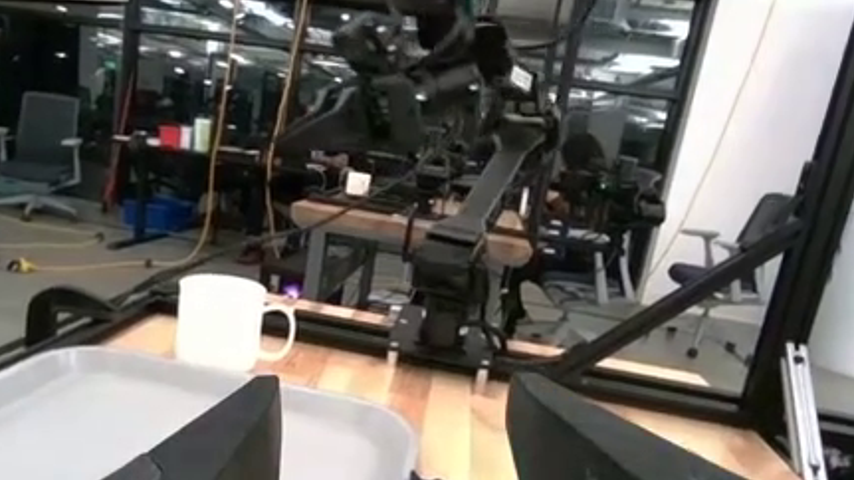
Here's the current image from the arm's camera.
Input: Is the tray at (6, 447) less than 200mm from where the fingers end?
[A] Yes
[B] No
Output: B
